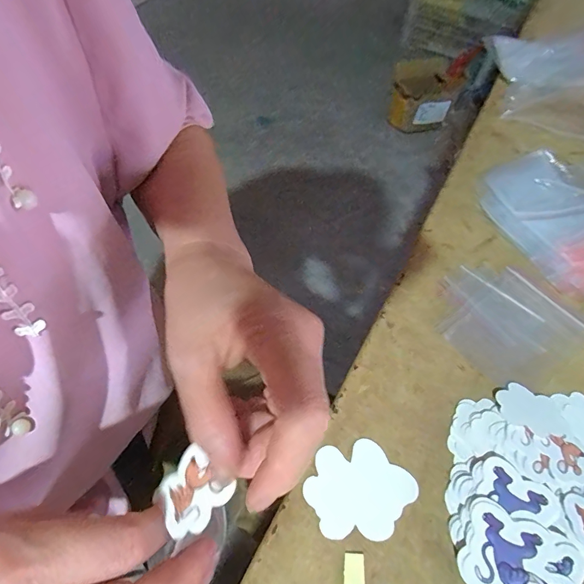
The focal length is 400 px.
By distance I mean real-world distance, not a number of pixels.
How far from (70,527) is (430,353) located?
232 millimetres

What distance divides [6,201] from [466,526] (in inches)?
11.41

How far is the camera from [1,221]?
7.40 inches

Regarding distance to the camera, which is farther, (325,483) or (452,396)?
(452,396)

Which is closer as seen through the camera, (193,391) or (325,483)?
(193,391)

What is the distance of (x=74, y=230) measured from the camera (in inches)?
8.95

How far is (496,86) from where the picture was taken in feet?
1.576

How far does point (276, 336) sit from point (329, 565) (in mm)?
135

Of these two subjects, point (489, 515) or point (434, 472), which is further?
point (434, 472)

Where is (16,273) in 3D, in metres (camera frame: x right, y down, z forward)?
(-0.140, -0.009, 0.198)

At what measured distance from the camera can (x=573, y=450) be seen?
0.242 metres

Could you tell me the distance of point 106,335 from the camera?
26.4cm

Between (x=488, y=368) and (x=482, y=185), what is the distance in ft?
0.638

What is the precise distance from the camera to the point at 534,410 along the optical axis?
25.5cm

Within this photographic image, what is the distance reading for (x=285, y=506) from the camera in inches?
8.56

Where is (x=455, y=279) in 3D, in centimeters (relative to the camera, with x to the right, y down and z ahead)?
(12.7, -0.9, 31.6)

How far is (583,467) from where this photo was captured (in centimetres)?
23.6

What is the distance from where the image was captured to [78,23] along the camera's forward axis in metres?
0.223

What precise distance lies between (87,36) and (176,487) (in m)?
0.248

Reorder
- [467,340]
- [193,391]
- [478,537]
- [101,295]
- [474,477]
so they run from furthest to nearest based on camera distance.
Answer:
[467,340] > [101,295] > [474,477] > [478,537] > [193,391]

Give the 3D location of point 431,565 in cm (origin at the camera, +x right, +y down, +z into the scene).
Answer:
(7.5, 14.7, 20.7)

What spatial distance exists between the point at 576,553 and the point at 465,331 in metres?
0.140

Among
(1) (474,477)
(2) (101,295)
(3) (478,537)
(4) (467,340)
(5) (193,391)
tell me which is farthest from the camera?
(4) (467,340)
